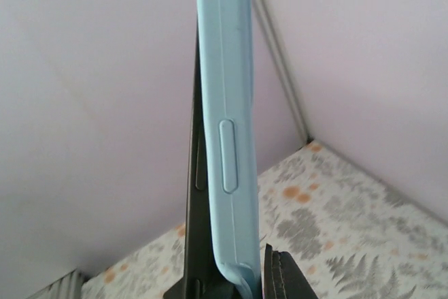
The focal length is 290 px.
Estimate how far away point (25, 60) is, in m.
0.535
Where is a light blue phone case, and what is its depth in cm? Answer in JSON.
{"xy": [224, 15], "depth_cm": 6.9}
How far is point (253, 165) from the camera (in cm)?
7.3
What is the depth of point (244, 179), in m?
0.072
